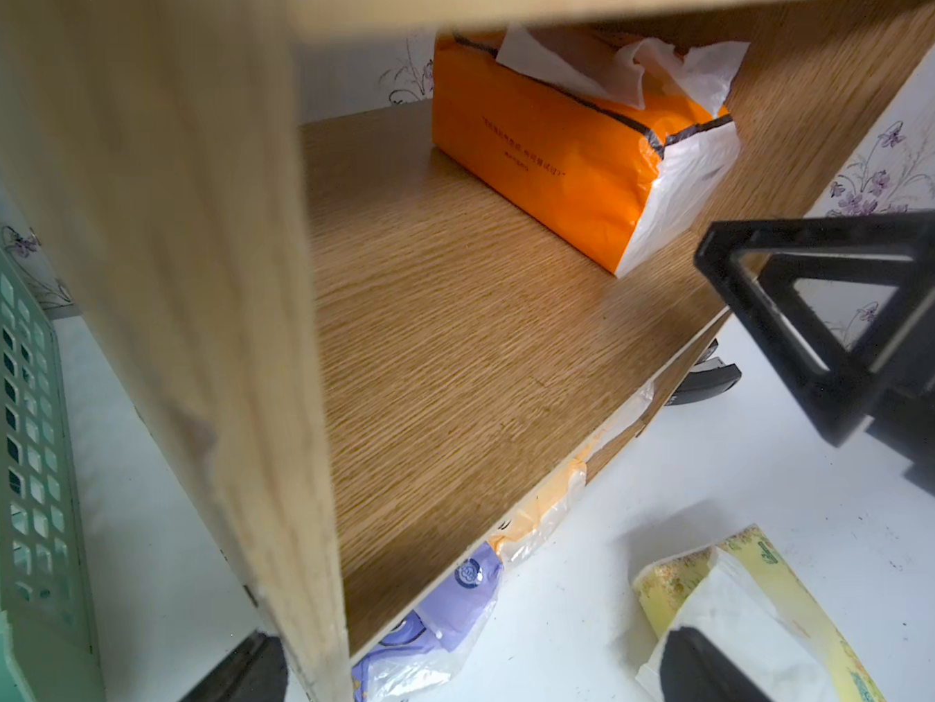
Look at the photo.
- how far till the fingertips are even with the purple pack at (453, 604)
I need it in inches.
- 4.1 in forward.
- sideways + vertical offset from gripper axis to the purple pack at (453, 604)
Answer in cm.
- Go 1.2 cm to the left and 11.3 cm down.
